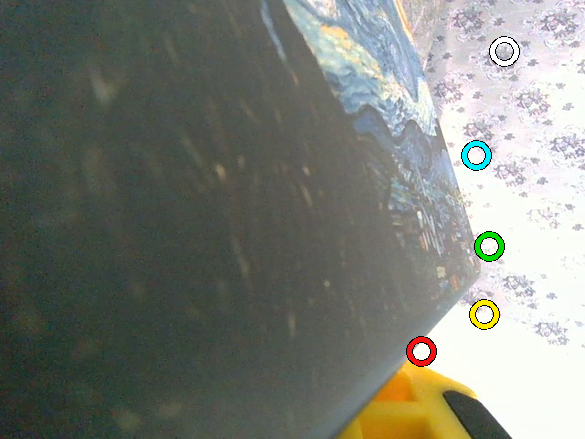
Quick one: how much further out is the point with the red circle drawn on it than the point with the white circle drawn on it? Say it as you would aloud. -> Nine centimetres.
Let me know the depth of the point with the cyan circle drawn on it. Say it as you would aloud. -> Sixty centimetres.
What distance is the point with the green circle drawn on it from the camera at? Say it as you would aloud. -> Sixty centimetres.
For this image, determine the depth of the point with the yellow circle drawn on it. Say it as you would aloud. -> Sixty-one centimetres.
